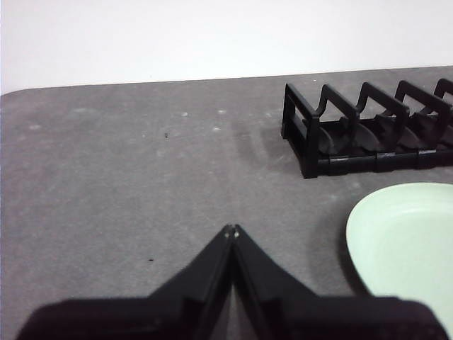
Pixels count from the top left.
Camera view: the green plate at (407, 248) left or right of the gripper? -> Right for the green plate at (407, 248).
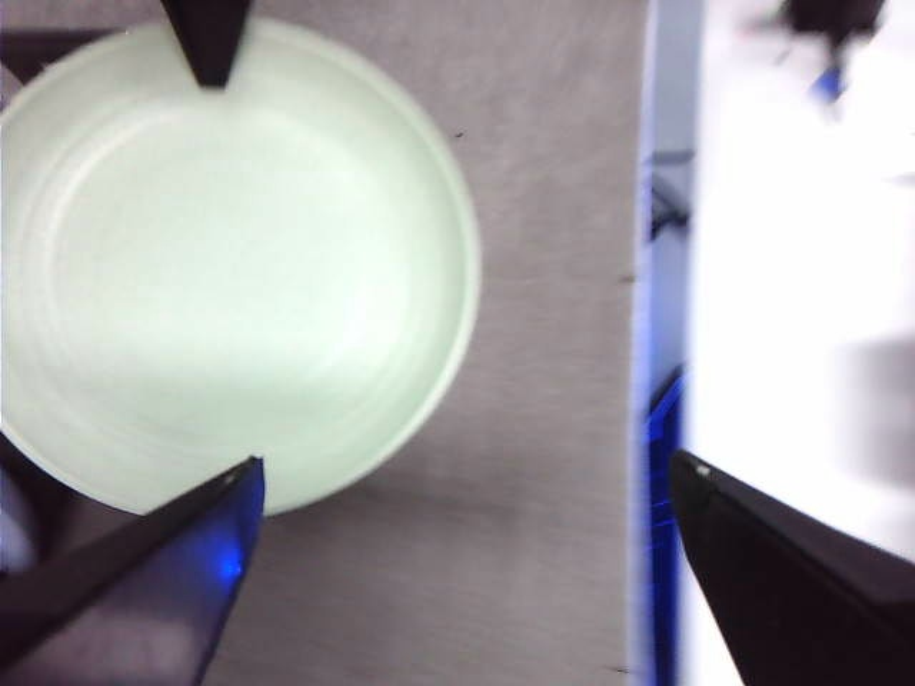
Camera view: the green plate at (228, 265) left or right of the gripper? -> Left for the green plate at (228, 265).
